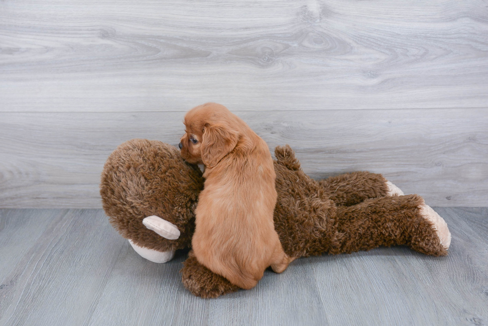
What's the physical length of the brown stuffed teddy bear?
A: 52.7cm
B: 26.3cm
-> A
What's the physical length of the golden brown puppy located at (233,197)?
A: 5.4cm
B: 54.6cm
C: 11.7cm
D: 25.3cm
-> D
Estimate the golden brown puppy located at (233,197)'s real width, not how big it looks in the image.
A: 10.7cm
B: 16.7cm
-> A
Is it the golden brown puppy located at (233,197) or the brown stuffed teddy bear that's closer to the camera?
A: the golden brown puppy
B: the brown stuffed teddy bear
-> A
